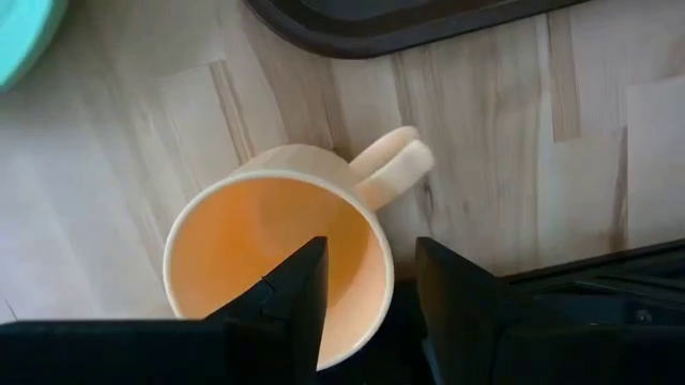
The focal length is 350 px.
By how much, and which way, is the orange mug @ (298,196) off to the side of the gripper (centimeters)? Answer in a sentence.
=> Compared with the fingertips, the orange mug @ (298,196) sits off to the side by 3.9 centimeters left.
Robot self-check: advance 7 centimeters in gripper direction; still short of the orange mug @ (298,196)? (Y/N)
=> Y
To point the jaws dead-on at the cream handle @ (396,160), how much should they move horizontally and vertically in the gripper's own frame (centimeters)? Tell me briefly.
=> It's 0.9 centimeters right and 2.3 centimeters up.
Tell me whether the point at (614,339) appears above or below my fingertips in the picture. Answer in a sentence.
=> In the picture, the point at (614,339) is below the fingertips.
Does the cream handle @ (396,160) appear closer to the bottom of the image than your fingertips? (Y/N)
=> N.
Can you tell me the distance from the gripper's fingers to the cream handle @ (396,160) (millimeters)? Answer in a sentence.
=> The distance separating the cream handle @ (396,160) from the fingertips is 40 millimeters.
